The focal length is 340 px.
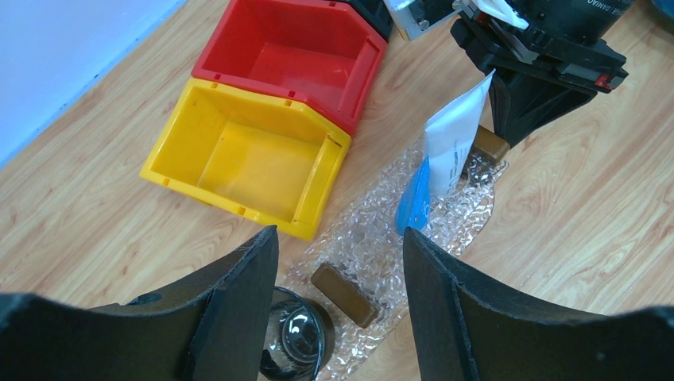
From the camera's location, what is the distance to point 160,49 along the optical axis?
495mm

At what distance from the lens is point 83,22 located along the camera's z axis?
0.468 meters

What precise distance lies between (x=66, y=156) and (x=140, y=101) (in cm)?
12.7

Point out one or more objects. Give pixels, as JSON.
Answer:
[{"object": "brown block", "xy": [344, 295]}]

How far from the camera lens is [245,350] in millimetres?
97

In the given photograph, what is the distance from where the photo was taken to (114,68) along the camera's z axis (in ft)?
1.644

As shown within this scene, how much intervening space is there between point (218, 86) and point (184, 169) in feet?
0.335

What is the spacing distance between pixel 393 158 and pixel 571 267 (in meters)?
0.202

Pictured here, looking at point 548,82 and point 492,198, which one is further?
point 492,198

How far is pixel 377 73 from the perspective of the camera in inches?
16.34

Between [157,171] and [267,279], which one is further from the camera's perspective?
[157,171]

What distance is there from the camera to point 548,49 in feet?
0.609

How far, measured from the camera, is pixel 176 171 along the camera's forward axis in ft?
1.229

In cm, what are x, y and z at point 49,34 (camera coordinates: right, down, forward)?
(-39.0, -21.2, 45.1)

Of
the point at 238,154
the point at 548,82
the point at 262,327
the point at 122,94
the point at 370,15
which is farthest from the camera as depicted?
the point at 122,94

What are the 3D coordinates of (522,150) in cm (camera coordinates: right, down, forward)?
(18.7, -4.5, 35.7)

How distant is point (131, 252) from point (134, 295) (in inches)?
2.02

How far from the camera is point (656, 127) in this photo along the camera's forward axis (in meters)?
0.338
